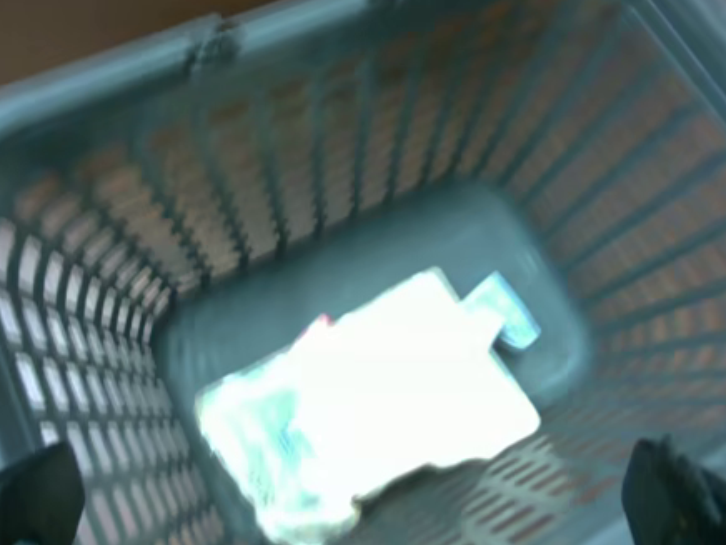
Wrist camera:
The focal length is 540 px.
- deeper object, the point at column 611, row 50 vs the point at column 443, row 407: the point at column 443, row 407
- d(the point at column 443, row 407, the point at column 497, row 175): 0.228 metres
- the point at column 497, row 175 distance to camera: 0.511 metres
- the point at column 430, row 59 depth (from camera): 0.350 metres
- larger camera distance the point at column 721, row 45 or the point at column 305, row 495: the point at column 305, row 495
- lens-to-point at column 467, row 502 distance: 0.339 metres
- distance the point at column 305, row 495 to the point at column 467, row 502: 0.110 metres
- measured distance the point at column 721, row 45 to the point at column 430, row 59: 0.162 metres
